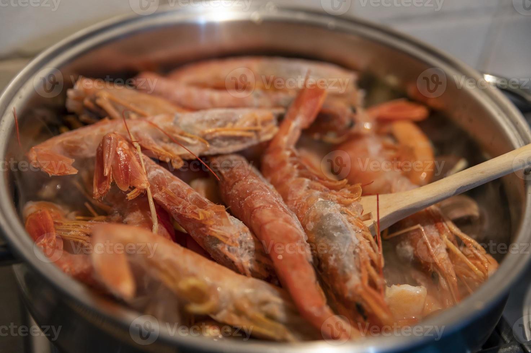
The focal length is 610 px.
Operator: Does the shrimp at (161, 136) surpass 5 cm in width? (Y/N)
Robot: N
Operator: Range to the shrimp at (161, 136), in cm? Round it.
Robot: 30 cm
